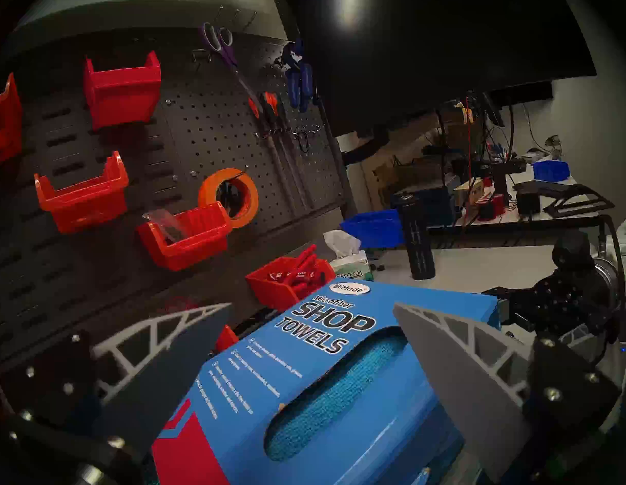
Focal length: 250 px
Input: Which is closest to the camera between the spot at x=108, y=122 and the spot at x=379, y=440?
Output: spot at x=379, y=440
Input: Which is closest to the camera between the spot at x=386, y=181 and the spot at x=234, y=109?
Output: spot at x=234, y=109
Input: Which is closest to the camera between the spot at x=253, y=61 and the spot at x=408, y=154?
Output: spot at x=253, y=61
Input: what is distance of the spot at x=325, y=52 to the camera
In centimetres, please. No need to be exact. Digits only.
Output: 51
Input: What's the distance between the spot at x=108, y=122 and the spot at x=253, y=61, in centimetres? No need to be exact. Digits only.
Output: 40
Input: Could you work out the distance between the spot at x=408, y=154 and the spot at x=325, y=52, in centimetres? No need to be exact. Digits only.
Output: 103
